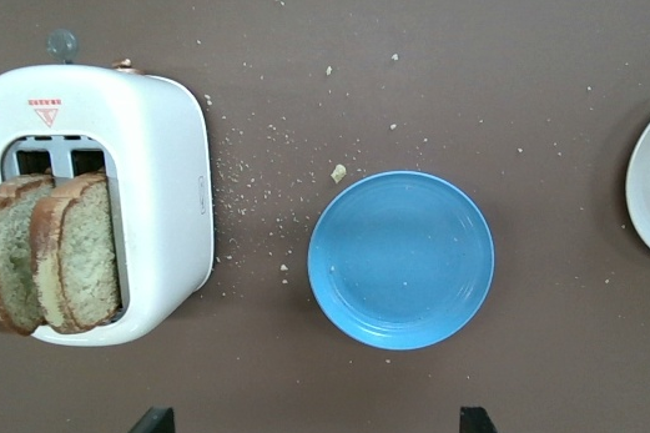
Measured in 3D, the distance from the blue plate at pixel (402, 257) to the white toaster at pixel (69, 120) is three hundred thirty-eight millimetres.
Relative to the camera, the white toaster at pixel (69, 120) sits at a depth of three hundred fifty millimetres.
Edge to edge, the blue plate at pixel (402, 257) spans one hundred ninety-seven millimetres.
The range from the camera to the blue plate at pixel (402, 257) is five hundred thirty-four millimetres.
